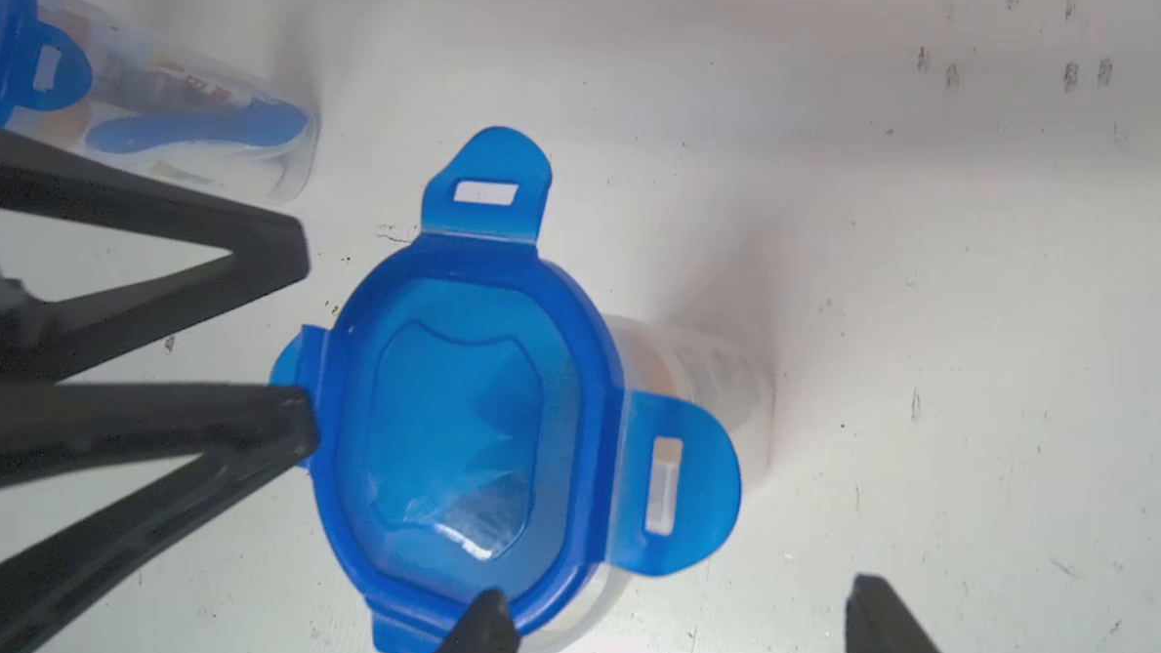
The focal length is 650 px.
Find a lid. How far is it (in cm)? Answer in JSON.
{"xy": [476, 456], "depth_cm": 14.2}
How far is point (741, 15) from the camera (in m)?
0.29
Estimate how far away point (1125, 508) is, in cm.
21.4
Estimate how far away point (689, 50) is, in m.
0.30
